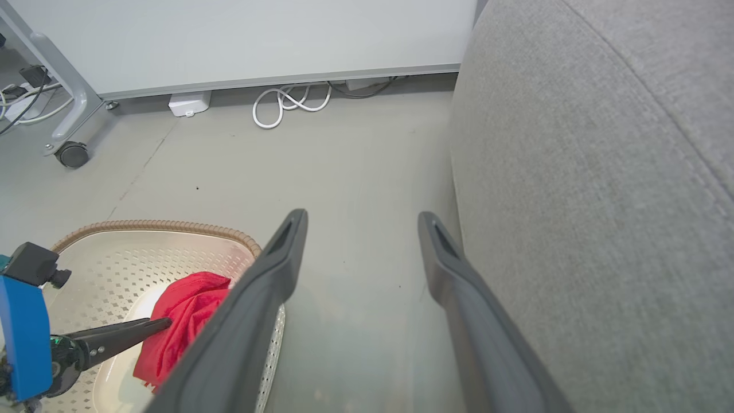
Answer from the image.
required jaw opening for the caster at (72,155) = 3 inches
the caster at (72,155) distance to camera = 25 inches
